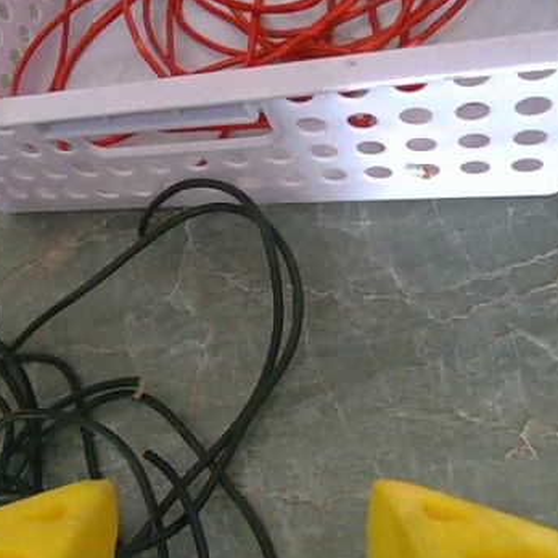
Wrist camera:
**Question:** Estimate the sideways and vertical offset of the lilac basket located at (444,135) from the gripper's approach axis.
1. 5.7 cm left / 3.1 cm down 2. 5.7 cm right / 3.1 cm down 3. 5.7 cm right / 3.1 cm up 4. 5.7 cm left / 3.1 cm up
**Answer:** 3

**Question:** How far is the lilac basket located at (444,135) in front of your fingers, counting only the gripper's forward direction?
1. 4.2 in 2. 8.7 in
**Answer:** 1

